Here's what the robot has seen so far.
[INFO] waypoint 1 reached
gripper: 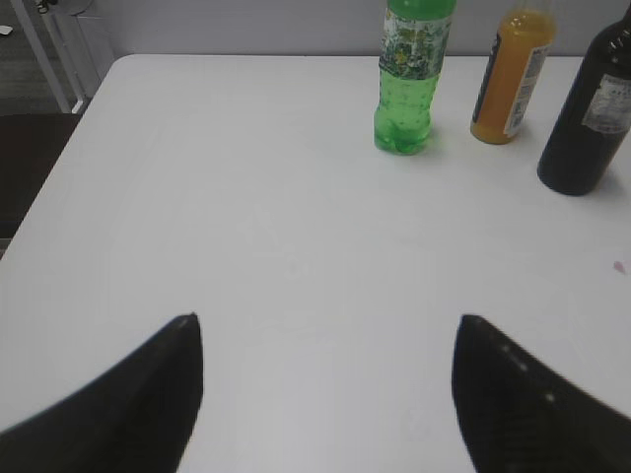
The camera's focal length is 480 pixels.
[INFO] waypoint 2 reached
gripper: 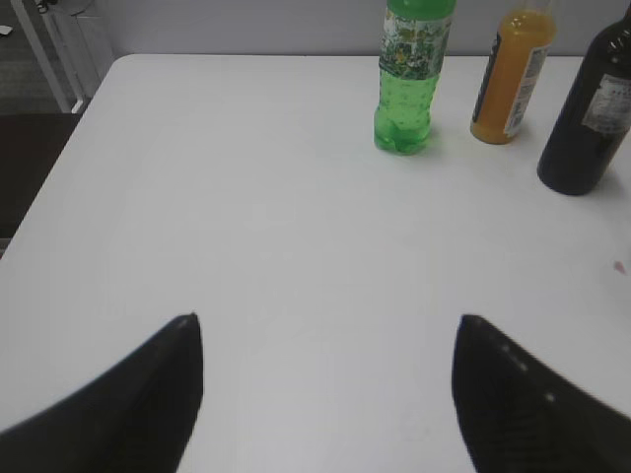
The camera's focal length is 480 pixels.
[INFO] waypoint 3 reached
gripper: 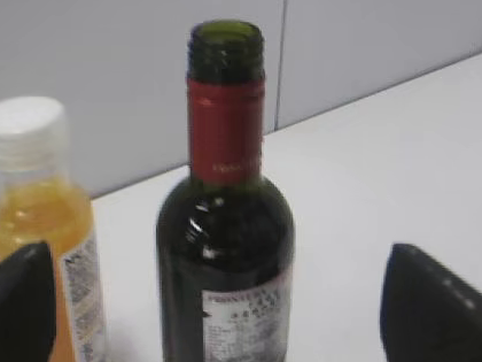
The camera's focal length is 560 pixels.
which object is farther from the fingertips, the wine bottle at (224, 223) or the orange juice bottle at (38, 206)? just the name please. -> orange juice bottle
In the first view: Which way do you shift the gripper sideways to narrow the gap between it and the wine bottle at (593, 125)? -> right
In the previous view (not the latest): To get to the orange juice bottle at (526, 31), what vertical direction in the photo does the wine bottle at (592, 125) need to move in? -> up
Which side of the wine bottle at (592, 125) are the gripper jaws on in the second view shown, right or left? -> left
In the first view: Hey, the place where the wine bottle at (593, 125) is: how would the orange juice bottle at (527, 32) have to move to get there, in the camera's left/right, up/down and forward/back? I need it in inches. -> right: 1.7 / down: 3.4 / back: 1.0
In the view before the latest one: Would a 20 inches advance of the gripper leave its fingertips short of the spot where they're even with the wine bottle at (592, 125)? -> no
